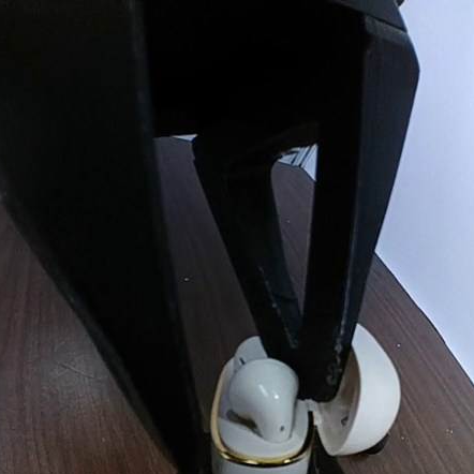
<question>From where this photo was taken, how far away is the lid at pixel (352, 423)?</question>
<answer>6.4 centimeters</answer>
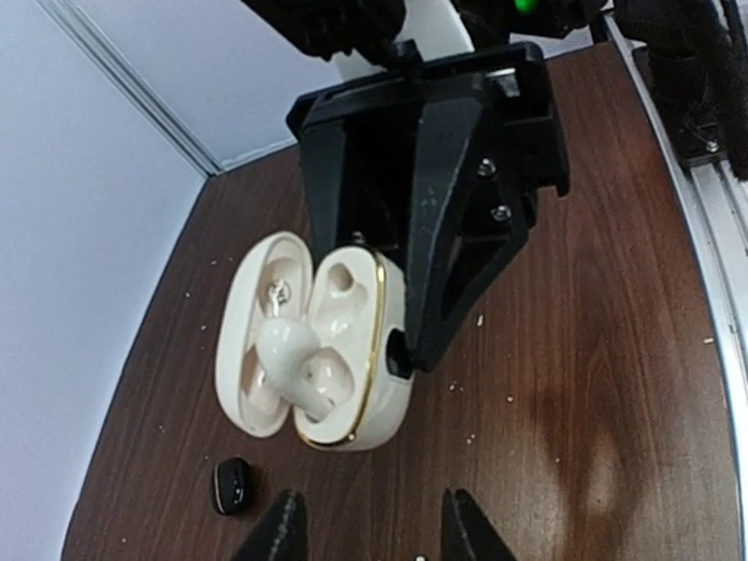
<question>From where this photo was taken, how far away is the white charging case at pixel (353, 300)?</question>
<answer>12.8 centimeters</answer>
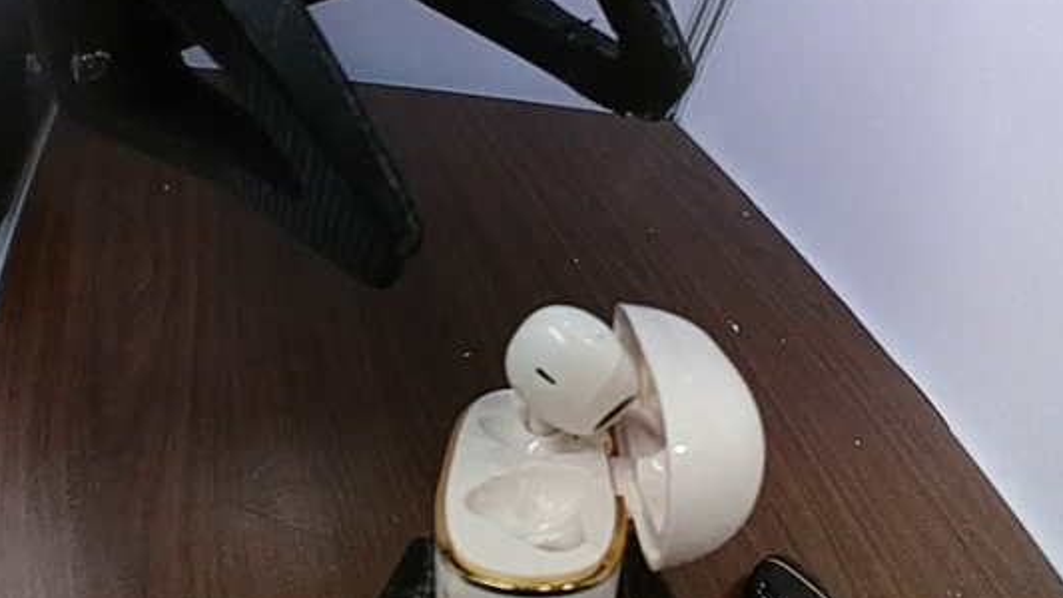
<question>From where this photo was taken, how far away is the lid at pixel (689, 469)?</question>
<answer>7.2 centimeters</answer>
